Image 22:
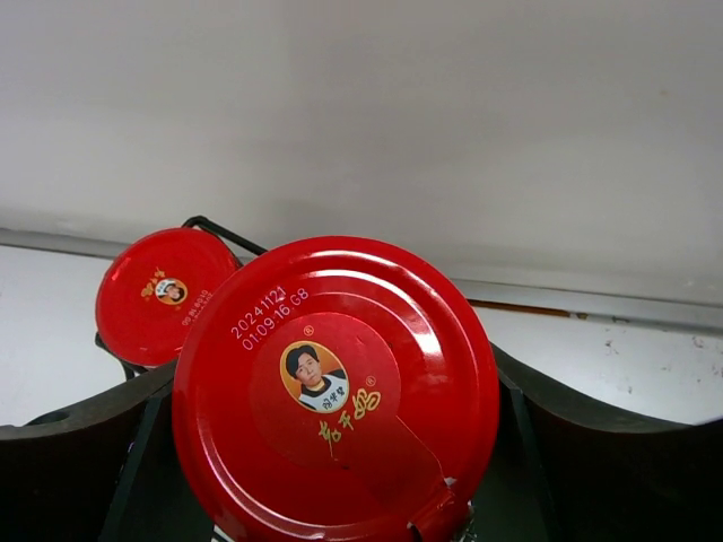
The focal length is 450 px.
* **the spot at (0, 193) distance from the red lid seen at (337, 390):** 58.4cm
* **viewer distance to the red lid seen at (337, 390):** 8.7cm
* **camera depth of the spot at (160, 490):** 8.3cm
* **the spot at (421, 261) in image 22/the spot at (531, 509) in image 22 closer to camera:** the spot at (531, 509) in image 22
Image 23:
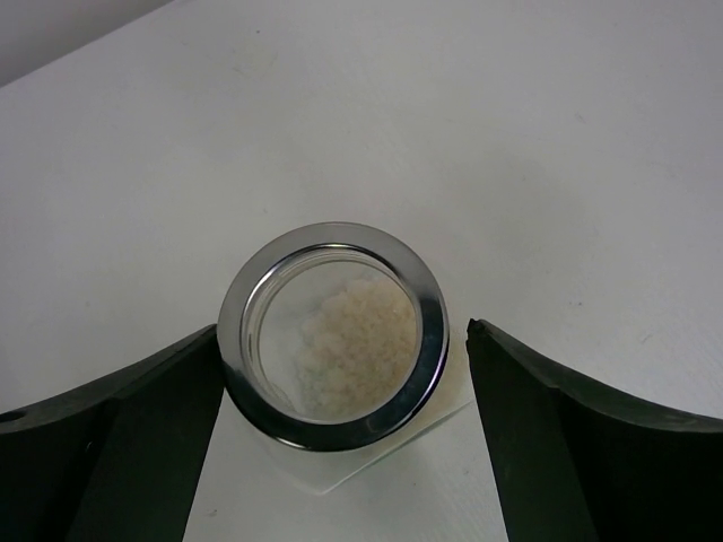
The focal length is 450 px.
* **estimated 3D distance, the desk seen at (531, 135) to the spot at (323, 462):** 21.4cm
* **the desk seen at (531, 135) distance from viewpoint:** 26.2cm
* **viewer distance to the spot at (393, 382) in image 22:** 8.7cm
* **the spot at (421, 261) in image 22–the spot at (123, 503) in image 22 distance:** 6.9cm
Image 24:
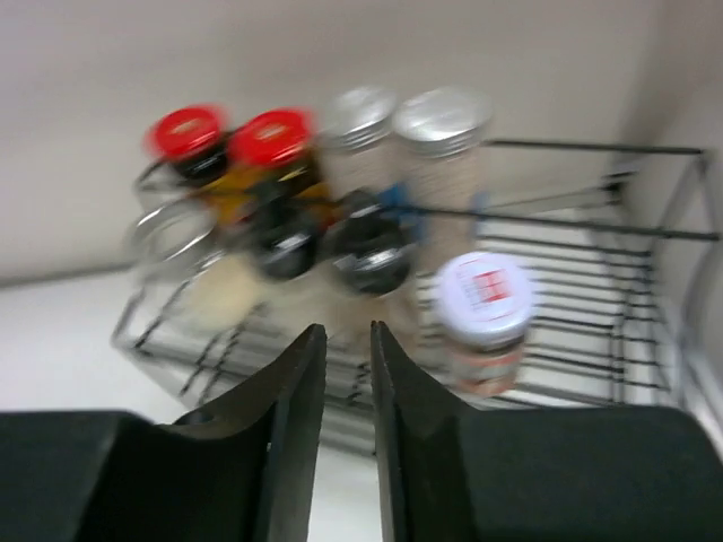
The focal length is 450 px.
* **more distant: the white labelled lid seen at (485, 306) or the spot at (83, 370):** the spot at (83, 370)
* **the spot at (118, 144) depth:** 54.1cm
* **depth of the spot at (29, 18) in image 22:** 26.3cm
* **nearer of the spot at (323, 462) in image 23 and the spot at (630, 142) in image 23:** the spot at (323, 462) in image 23
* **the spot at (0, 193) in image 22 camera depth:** 49.5cm
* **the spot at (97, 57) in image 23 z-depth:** 32.0cm
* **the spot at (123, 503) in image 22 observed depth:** 7.0cm
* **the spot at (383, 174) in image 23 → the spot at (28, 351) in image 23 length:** 22.7cm
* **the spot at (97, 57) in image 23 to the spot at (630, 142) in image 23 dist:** 36.2cm
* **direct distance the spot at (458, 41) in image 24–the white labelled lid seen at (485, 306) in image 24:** 33.4cm
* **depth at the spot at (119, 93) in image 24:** 48.9cm
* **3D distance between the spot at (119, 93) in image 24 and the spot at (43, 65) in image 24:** 7.2cm
